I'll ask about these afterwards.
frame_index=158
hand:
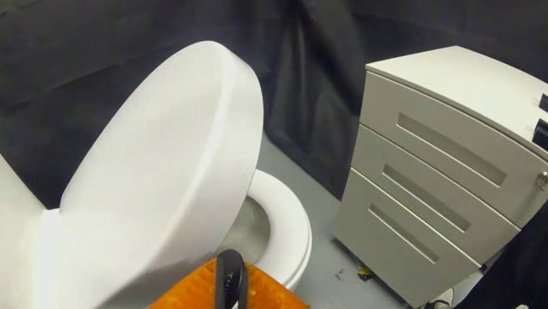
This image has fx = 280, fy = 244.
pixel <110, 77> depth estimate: 77.1 cm
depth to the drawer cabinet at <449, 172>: 34.6 cm
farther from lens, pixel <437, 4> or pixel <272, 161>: pixel <272, 161>
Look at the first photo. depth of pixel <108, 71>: 75.6 cm
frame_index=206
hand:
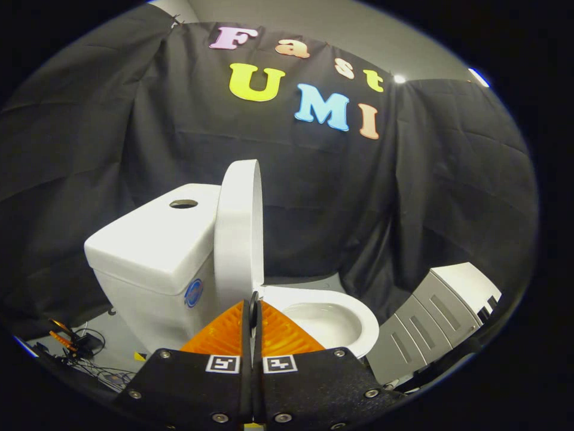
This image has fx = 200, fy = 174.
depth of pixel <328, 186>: 110.2 cm
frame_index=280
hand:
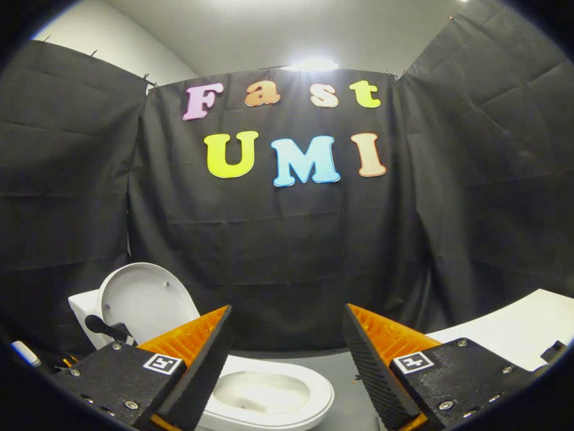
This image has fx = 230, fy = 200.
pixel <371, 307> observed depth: 104.3 cm
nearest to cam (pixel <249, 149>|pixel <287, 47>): pixel <249, 149>
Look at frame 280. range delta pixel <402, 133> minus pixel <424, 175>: 17.0 cm
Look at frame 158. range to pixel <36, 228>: 27.8 cm
